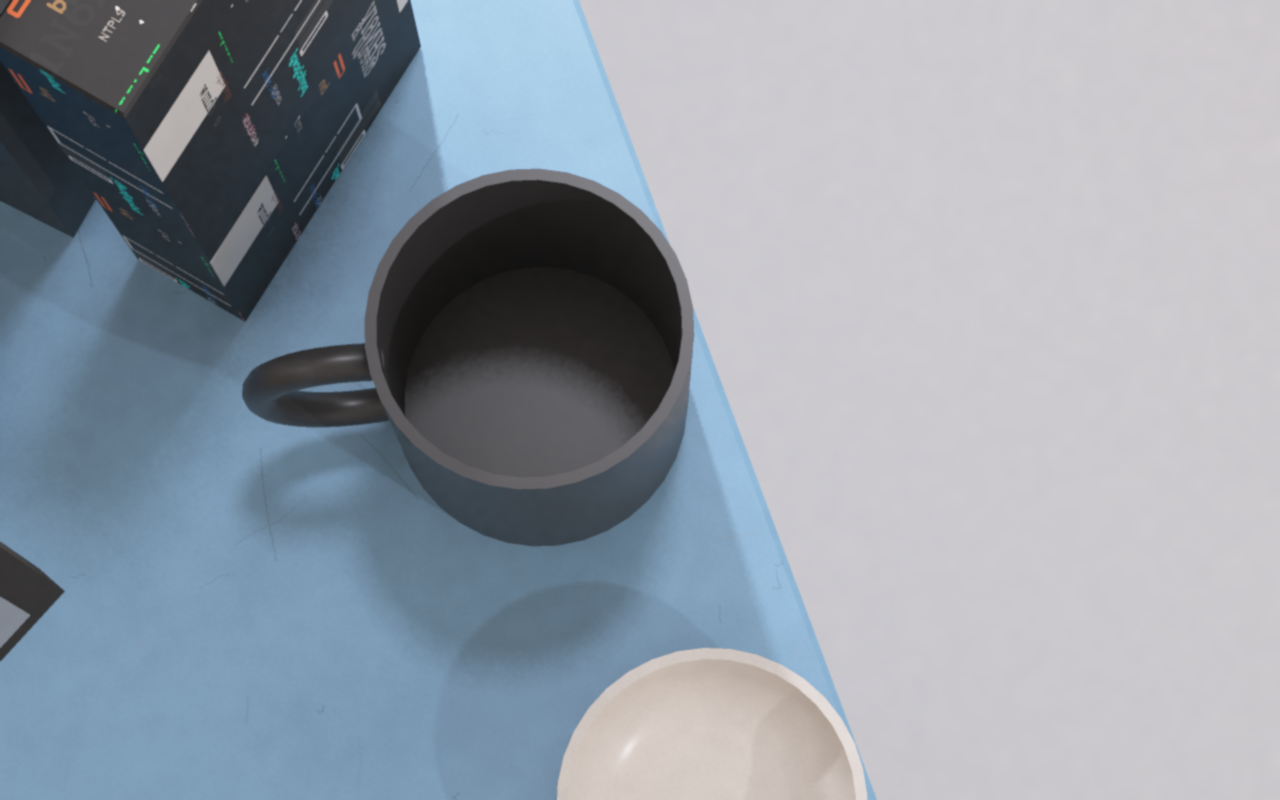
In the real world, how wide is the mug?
10 centimetres
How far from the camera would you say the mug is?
77 centimetres
